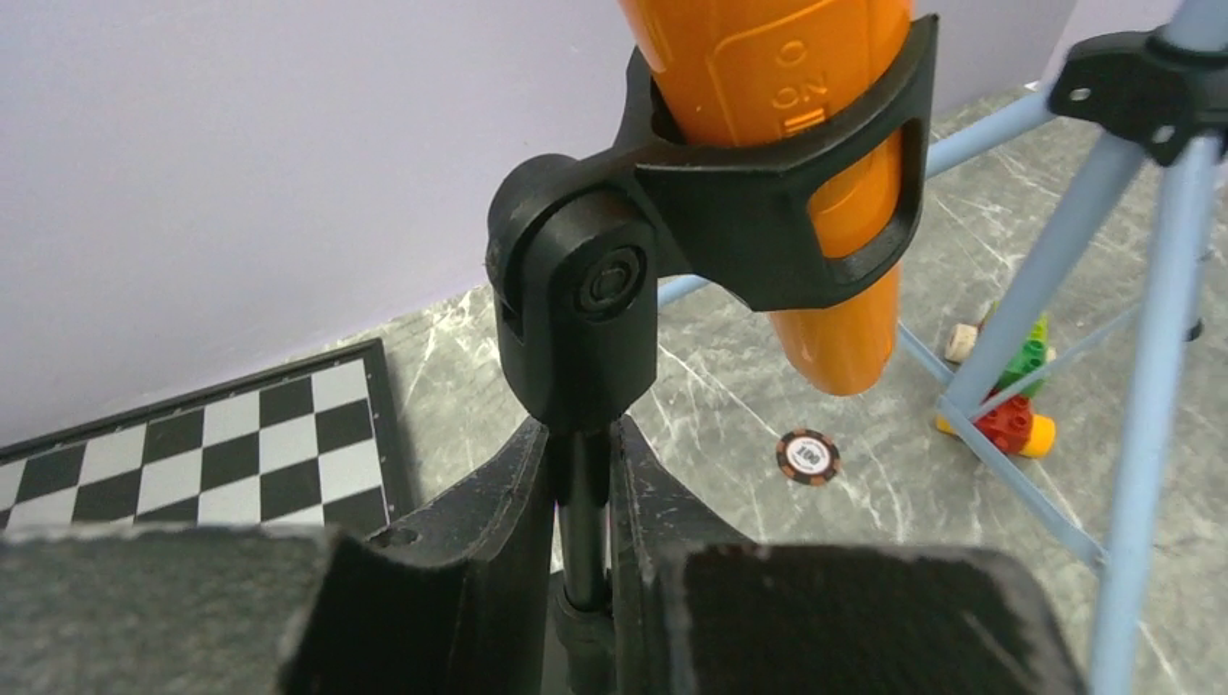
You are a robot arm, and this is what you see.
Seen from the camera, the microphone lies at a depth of 0.09 m.
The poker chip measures 0.04 m across.
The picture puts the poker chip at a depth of 0.40 m.
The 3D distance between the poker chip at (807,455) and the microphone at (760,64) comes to 0.35 m.
